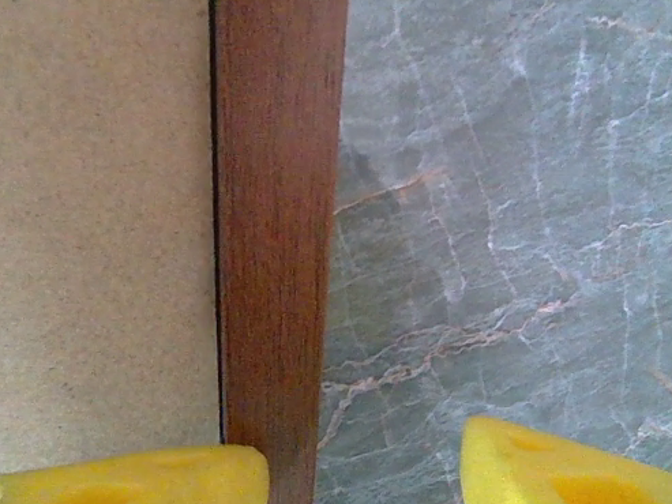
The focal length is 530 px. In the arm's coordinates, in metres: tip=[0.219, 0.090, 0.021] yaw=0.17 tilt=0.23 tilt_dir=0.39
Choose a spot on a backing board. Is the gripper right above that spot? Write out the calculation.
Backing board: pixel (57, 192)
Going straight down, the gripper lands at: (322, 396)
Offset right in the image ~ -0.037 m
Offset up in the image ~ 0.048 m
Image right, in the arm's axes = (cos(yaw), sin(yaw)) = (cos(0.17), sin(0.17)) = (0.986, 0.169)
Image up, in the arm's axes = (-sin(yaw), cos(yaw)) = (-0.169, 0.986)
Move = offset right * image right + offset up * image up = -0.037 * (0.986, 0.169) + 0.048 * (-0.169, 0.986) = (-0.045, 0.041) m
Target = tip + move = (0.219, 0.090) + (-0.045, 0.041) = (0.174, 0.131) m
Distance to move = sqrt((-0.045)**2 + 0.041**2) = 0.061 m
Lined up (within 0.02 m)? 0.061 >= 0.02, so no
